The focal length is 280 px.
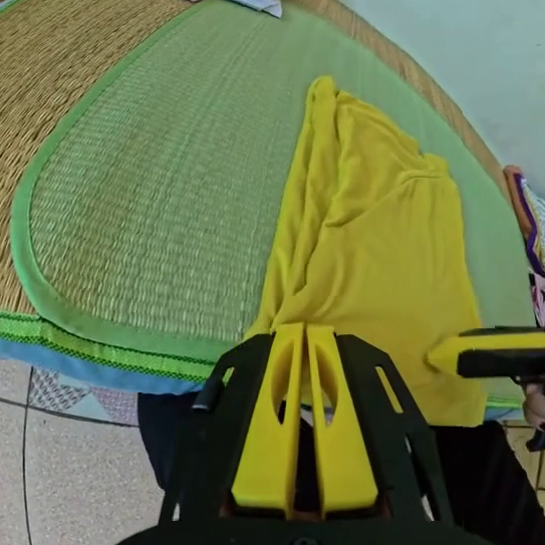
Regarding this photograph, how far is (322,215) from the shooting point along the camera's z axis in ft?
0.954

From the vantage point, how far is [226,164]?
0.275 m

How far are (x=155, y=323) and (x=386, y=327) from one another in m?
0.220

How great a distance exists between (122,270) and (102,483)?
73.4 cm

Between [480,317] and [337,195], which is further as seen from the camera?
[480,317]

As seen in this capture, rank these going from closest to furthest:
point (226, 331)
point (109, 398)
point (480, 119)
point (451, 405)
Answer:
point (226, 331) → point (451, 405) → point (109, 398) → point (480, 119)

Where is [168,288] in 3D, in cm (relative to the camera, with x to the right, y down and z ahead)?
(-7.8, 1.0, 20.5)

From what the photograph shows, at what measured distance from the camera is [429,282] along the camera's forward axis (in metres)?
0.350

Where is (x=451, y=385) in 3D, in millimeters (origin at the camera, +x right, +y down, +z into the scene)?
(235, 140, 301)

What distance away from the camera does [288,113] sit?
0.351m

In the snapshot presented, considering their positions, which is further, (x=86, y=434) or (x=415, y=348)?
(x=86, y=434)

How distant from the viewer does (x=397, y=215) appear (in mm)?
357

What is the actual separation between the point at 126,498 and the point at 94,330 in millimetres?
731

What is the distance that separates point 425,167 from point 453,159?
28.4cm

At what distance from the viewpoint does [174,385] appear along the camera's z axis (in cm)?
19.9

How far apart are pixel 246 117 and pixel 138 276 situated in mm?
225

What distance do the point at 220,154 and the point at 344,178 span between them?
0.145 meters

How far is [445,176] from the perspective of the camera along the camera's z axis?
48.8 cm

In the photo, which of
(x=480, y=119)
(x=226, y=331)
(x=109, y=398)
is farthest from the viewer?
(x=480, y=119)

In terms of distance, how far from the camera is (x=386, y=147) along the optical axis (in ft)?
1.340

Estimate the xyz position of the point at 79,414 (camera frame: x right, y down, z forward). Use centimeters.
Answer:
(-52.5, 33.7, 58.9)

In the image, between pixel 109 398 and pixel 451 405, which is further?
pixel 109 398

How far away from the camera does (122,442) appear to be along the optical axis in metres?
0.610
